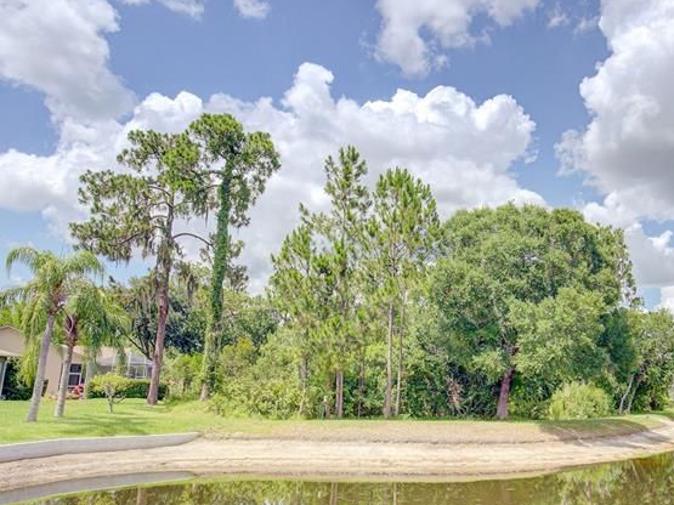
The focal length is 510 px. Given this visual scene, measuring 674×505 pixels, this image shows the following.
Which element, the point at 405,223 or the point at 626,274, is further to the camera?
the point at 626,274

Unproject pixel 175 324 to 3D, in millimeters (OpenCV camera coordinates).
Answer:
(-16238, 7917, 59031)

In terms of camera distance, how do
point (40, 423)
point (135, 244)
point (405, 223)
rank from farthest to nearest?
point (135, 244)
point (405, 223)
point (40, 423)

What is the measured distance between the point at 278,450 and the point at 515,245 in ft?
58.0

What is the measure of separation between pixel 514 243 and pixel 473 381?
10.1m

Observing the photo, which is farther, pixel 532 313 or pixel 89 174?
pixel 89 174

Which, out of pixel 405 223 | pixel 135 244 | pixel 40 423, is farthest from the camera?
pixel 135 244

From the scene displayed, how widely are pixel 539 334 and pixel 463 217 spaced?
12663 mm

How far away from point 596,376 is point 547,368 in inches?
382

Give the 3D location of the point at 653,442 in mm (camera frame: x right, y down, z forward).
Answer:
(20677, 12521, 29395)

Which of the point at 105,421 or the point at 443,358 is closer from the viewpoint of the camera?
the point at 105,421

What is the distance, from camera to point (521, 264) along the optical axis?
30399 millimetres

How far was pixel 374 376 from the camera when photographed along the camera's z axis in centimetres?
3094

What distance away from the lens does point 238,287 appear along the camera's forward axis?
45653 mm

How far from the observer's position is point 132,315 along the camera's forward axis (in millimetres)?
43277

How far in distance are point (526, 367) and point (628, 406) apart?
1109 inches

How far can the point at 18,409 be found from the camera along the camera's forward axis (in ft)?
96.8

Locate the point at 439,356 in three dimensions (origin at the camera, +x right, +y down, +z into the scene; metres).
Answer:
(6.66, 6.70, 31.74)

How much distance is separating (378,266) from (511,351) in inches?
381

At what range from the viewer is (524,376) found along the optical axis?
29.8 metres

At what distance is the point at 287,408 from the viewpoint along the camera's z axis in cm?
2901

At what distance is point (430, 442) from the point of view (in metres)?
23.5

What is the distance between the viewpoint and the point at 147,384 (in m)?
43.5
